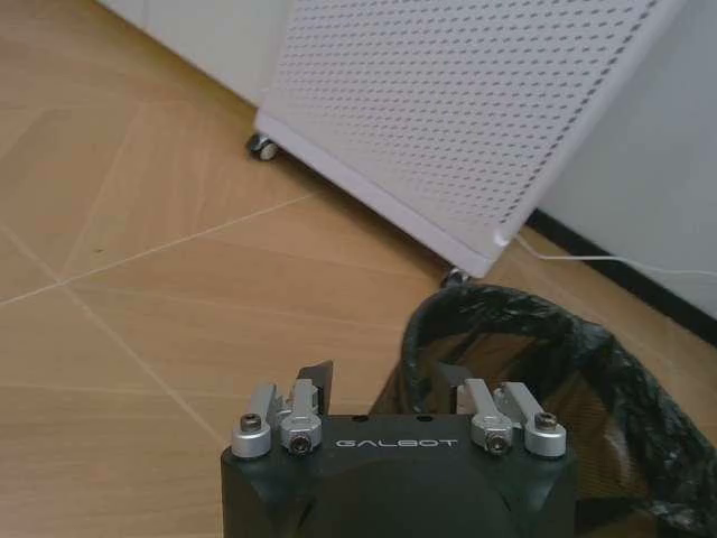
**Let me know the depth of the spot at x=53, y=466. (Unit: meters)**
Depth: 0.373 m.

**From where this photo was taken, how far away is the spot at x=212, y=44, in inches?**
About 35.7 in from the camera.

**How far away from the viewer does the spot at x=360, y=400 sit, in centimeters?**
Depth: 54.4 cm.

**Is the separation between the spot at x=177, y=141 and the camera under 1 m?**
yep

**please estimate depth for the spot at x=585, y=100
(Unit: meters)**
Its depth is about 0.591 m.

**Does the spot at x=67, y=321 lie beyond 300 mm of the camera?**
yep

